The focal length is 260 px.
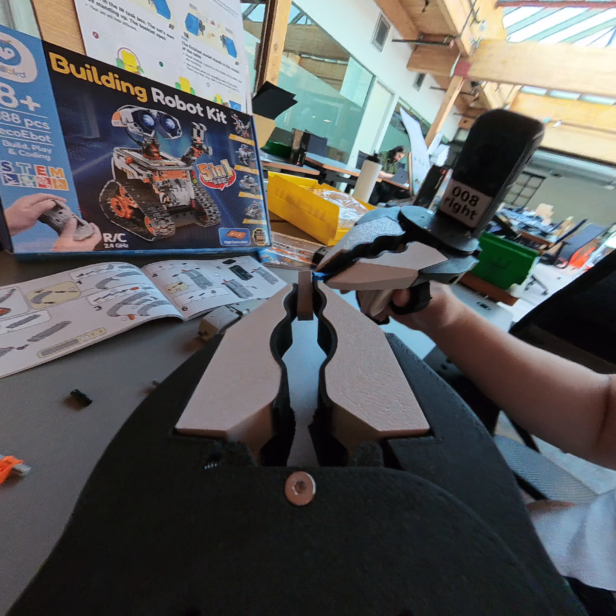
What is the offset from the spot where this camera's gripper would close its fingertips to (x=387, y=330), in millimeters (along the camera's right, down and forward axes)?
(127, 50, 255)

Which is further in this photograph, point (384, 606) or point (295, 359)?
point (295, 359)

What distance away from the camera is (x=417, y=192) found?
49.86 inches

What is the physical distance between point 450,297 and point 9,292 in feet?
1.43

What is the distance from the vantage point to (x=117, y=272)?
30.5 cm

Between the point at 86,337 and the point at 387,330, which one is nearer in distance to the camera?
the point at 86,337

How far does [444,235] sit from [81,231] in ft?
1.24

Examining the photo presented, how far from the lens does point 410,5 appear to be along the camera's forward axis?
4.62 meters

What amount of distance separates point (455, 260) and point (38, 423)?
0.32 metres

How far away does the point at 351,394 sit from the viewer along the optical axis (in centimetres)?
7.3

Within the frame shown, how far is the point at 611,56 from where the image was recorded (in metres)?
3.81

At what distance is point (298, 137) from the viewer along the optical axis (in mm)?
2292

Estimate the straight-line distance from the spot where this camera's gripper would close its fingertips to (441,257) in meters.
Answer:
0.11

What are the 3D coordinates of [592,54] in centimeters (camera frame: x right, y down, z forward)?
(431.1, -383.9, 391.7)

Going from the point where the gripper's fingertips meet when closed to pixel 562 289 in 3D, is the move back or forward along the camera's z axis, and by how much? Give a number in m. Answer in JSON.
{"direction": "forward", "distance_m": 0.637}

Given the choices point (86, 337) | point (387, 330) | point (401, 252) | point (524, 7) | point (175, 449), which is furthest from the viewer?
point (524, 7)

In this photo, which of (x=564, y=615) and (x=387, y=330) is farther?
(x=387, y=330)

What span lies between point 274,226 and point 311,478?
677mm

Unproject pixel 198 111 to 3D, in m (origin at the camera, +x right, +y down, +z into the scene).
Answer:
(-0.161, -0.288, 0.378)

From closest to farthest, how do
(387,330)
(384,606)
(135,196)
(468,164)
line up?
(384,606) → (468,164) → (135,196) → (387,330)

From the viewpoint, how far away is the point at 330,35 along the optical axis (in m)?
4.28

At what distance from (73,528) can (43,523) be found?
156 mm

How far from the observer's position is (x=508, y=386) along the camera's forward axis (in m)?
0.28

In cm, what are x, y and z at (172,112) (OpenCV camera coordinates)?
(-18.6, -26.8, 35.4)

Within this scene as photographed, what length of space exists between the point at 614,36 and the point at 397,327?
788.2 centimetres

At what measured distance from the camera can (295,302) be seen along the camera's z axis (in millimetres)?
127

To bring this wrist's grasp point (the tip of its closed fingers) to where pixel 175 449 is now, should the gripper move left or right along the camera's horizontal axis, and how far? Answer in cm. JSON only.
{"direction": "left", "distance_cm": 3.1}
